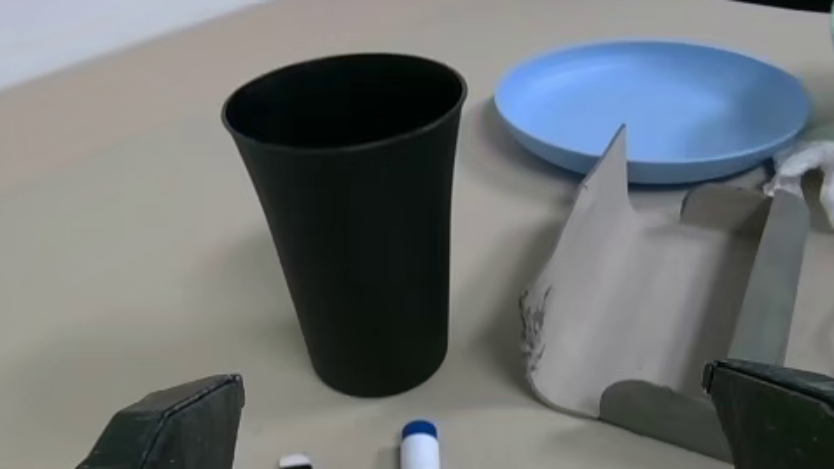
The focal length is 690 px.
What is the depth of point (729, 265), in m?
0.304
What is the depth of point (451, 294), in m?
0.303
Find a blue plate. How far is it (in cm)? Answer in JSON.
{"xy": [707, 111], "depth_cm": 42.9}
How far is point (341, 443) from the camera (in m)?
0.247
